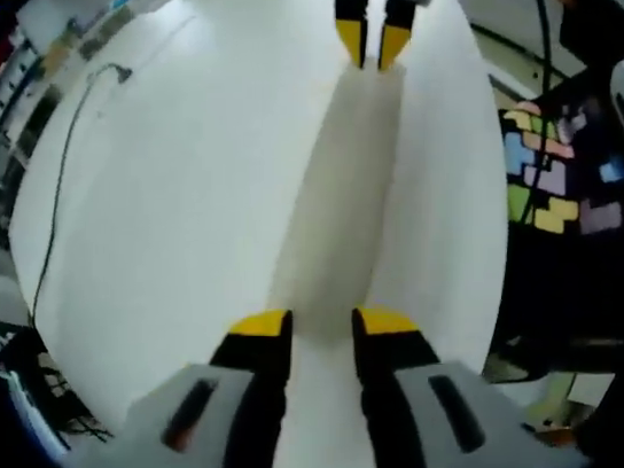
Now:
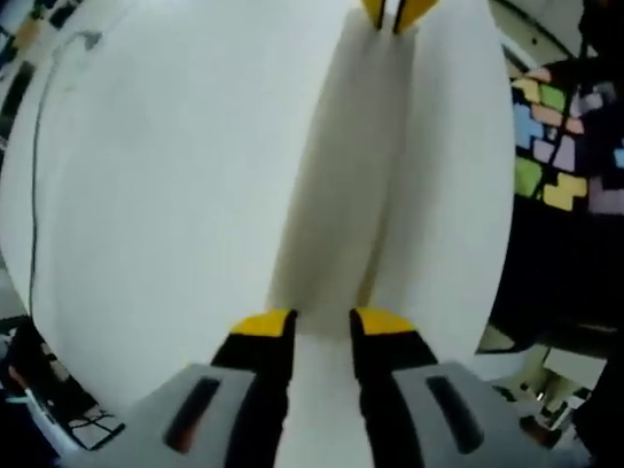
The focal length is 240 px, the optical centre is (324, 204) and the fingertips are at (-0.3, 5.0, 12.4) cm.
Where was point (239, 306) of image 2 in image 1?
[238, 311]
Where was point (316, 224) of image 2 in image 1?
[313, 234]
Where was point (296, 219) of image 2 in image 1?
[295, 232]
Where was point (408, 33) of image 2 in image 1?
[395, 74]
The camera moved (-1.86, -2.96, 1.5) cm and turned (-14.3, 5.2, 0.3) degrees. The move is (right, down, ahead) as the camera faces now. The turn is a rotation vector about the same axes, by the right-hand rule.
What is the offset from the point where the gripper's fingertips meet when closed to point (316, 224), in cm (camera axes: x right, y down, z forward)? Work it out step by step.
In image 1: (313, 234)
Lens distortion: small
Corrected for the turn = (313, 234) rotated by (14.3, -5.2, -0.3) degrees = (291, 174)
Disparity in y = 174 - 224 = -50 px
Pixels from centre = 174 - 204 = -30 px
Depth = (focal length * move down - pixels from centre * move ahead) / disparity = (240 * (-2.96) - (-30) * 1.5) / (-50) = (-710.4 - (-45)) / (-50) = -665.4 / (-50) = 13.3 cm
Right of the camera = (x - centre x) * depth / focal length = (316 - 324) * 13.3 / 240 = -0.4 cm
Down from the camera = (y - centre y) * depth / focal length = (224 - 204) * 13.3 / 240 = 1.1 cm
Offset = (right, down, depth) - fingertips = (-0.4, 1.1, 13.3) - (-0.3, 5.0, 12.4) = (-0.1, -3.9, 0.9) cm
Between the fingers? no
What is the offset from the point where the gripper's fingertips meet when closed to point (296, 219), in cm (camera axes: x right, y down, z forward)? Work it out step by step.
In image 1: (295, 232)
Lens distortion: small
Corrected for the turn = (295, 232) rotated by (14.3, -5.2, -0.3) degrees = (272, 172)
Disparity in y = 172 - 219 = -47 px
Pixels from centre = 172 - 204 = -32 px
Depth = (focal length * move down - pixels from centre * move ahead) / disparity = (240 * (-2.96) - (-32) * 1.5) / (-47) = (-710.4 - (-48)) / (-47) = -662.4 / (-47) = 14.1 cm
Right of the camera = (x - centre x) * depth / focal length = (296 - 324) * 14.1 / 240 = -1.6 cm
Down from the camera = (y - centre y) * depth / focal length = (219 - 204) * 14.1 / 240 = 0.9 cm
Offset = (right, down, depth) - fingertips = (-1.6, 0.9, 14.1) - (-0.3, 5.0, 12.4) = (-1.3, -4.1, 1.7) cm
Between the fingers? no
